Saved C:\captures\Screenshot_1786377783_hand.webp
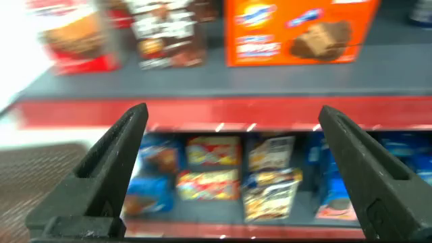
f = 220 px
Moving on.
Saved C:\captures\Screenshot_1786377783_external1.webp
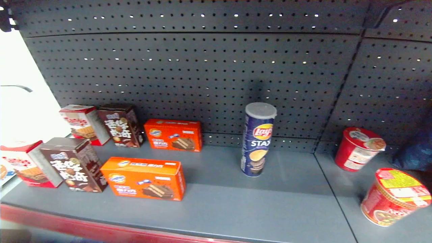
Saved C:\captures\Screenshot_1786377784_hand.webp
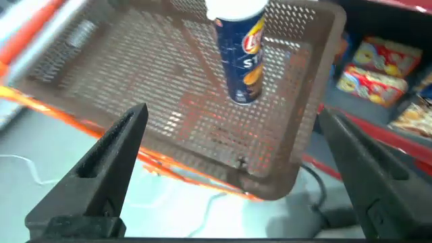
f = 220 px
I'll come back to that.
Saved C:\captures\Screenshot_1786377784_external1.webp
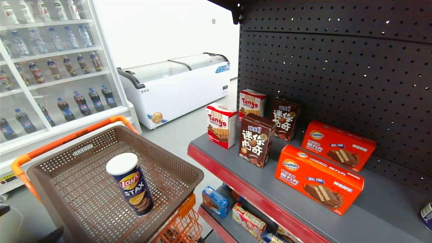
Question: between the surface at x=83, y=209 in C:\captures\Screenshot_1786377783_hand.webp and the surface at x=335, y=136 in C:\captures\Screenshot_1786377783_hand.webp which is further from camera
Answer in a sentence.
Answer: My answer is the surface at x=335, y=136 in C:\captures\Screenshot_1786377783_hand.webp.

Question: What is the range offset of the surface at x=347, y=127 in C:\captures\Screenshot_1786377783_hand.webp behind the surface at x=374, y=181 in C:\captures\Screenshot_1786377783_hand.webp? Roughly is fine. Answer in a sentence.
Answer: It's 1 inch deeper.

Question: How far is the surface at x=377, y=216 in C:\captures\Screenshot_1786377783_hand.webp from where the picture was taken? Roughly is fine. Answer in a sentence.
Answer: I'd say 3 inches.

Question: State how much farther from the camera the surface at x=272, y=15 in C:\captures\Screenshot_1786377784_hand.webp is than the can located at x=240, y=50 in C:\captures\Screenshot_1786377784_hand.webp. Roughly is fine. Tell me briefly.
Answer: Looks like 5 inches.

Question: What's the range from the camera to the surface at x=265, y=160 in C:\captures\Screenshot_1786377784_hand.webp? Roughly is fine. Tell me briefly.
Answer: Depth: 15 inches.

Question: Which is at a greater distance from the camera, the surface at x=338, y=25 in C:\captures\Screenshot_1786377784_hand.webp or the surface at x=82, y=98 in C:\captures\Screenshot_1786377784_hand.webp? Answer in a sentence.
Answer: The surface at x=82, y=98 in C:\captures\Screenshot_1786377784_hand.webp is the farther one.

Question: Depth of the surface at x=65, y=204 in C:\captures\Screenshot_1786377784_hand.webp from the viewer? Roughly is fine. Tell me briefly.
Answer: Roughly 3 inches from the viewpoint.

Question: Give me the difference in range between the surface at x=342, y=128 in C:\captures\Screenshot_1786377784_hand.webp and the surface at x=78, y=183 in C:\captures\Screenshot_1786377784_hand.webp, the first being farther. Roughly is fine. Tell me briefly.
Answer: 1 inch more distance.

